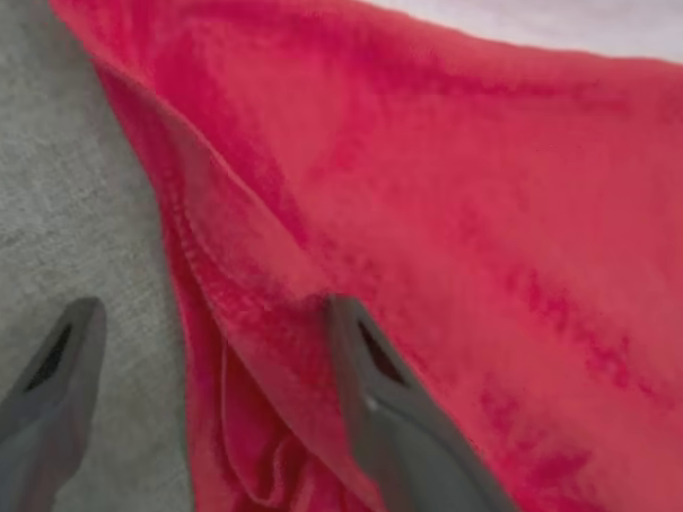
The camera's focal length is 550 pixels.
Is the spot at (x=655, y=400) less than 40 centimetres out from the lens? Yep
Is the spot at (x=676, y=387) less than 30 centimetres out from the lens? Yep
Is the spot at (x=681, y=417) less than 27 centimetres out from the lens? Yep
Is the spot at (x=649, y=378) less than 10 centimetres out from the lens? Nope
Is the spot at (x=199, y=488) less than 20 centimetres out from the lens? Yep
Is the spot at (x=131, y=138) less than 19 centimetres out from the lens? Yep
